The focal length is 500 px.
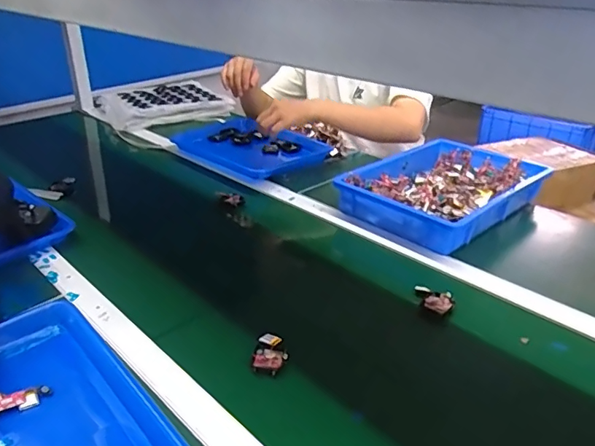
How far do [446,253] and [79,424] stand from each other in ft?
1.787

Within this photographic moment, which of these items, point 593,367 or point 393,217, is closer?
point 593,367

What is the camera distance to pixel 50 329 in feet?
1.965

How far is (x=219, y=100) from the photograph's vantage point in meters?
1.387

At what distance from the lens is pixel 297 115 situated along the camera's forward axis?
96.6cm

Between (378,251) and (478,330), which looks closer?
(478,330)

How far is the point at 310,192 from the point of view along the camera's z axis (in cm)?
100.2

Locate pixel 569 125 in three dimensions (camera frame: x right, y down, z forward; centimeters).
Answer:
(125.9, -45.3, 240.7)

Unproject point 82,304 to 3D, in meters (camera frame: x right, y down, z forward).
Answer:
(-0.288, 0.109, 0.645)

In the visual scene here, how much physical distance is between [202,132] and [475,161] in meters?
0.611

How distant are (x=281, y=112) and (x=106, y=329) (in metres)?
0.536

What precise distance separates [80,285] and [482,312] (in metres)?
0.545

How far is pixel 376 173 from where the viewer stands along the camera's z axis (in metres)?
0.937

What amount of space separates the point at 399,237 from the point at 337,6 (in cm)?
57.9

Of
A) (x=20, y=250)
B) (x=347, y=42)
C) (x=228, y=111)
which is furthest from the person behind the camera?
(x=228, y=111)

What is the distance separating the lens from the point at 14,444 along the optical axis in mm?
459

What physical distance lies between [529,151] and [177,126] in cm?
164.7

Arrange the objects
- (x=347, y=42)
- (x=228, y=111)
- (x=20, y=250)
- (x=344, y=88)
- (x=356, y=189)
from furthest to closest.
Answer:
(x=228, y=111) → (x=344, y=88) → (x=356, y=189) → (x=20, y=250) → (x=347, y=42)

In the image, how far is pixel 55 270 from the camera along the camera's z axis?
0.704m

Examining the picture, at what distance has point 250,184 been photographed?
3.151 feet

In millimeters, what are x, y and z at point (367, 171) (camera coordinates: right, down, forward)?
(127, -95, 925)

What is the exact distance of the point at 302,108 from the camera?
97.1 centimetres

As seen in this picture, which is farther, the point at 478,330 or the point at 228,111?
the point at 228,111
